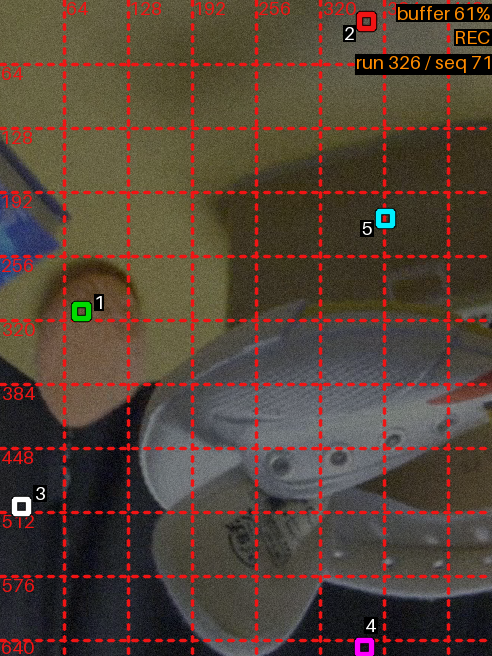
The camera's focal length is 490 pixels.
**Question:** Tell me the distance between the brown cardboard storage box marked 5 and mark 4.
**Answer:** about 516 mm

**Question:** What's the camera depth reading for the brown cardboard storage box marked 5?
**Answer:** about 293 mm

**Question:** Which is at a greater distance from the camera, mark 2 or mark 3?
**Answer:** mark 3

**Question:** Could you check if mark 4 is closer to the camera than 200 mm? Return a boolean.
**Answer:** false

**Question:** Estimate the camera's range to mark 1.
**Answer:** about 420 mm

